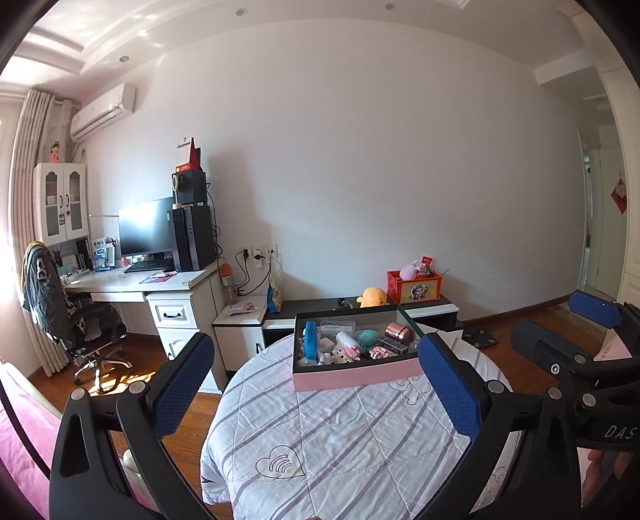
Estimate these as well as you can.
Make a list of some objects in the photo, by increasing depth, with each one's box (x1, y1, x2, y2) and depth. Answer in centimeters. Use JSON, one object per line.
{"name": "pink box", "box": [292, 305, 424, 391], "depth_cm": 41.7}
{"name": "blue plastic bottle", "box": [304, 321, 318, 360], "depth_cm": 47.2}
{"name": "copper cylinder", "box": [385, 322, 414, 346], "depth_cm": 51.4}
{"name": "white desk", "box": [65, 263, 228, 393], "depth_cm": 111.2}
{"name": "black computer tower", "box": [168, 208, 193, 272], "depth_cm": 126.3}
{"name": "black computer tower", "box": [184, 204, 217, 270], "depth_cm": 129.6}
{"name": "yellow plush toy", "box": [357, 288, 387, 308], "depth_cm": 138.4}
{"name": "computer monitor", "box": [118, 197, 174, 256], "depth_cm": 140.9}
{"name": "red toy box", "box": [387, 271, 442, 304], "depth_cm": 144.9}

